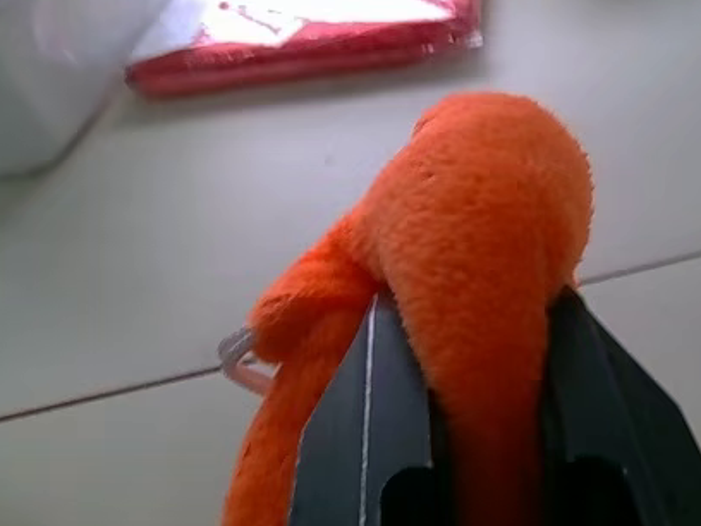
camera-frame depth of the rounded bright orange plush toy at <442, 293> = 71 millimetres.
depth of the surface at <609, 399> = 65 millimetres.
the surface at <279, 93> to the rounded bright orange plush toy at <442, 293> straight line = 338 millimetres.
